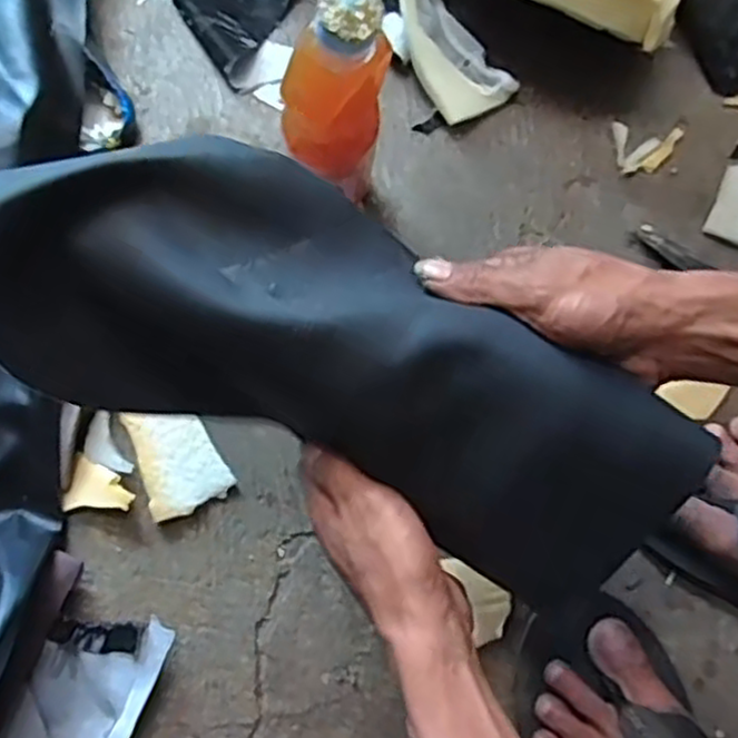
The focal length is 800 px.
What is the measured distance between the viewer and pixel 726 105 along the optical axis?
0.679 metres

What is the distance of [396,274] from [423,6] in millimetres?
307

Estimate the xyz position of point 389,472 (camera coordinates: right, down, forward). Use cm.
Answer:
(0.8, 5.7, 44.9)

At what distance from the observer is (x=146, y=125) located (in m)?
0.626

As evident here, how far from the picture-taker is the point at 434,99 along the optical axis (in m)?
0.635

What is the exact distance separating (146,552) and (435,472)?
9.66 inches

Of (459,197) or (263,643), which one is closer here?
(263,643)

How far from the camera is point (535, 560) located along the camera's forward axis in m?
0.471

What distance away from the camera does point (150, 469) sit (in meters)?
0.571

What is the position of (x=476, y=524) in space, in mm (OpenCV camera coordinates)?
(57, 87, 460)

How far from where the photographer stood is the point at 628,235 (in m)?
0.643

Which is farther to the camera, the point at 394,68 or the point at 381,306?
the point at 394,68

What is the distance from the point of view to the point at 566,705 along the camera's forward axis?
54.9cm

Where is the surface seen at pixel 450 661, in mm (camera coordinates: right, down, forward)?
(37, 144, 404)

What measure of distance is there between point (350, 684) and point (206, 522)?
0.150 metres

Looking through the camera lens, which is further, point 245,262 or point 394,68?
point 394,68

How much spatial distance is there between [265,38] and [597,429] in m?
0.421

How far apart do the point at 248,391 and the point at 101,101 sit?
1.078ft

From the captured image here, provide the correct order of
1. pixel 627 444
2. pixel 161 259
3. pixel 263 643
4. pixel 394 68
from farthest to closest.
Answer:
1. pixel 394 68
2. pixel 263 643
3. pixel 627 444
4. pixel 161 259

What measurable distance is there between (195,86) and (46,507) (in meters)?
0.354

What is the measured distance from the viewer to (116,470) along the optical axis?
56.6cm

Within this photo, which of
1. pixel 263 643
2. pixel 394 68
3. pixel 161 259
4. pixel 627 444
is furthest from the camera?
pixel 394 68

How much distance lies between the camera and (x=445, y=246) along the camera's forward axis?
0.627 m
